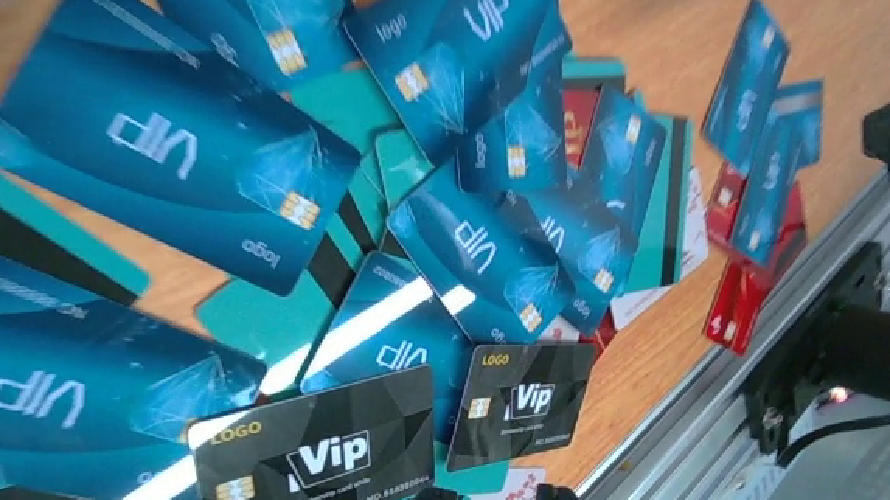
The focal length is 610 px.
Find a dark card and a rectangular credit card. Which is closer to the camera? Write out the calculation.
Dark card: at (522, 398), depth ≈ 26.3 cm
Rectangular credit card: at (166, 142), depth ≈ 16.4 cm
Depths: 16.4 < 26.3
Closer to the camera: rectangular credit card
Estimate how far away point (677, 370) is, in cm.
35.2
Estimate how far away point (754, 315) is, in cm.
39.3
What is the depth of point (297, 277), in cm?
19.4
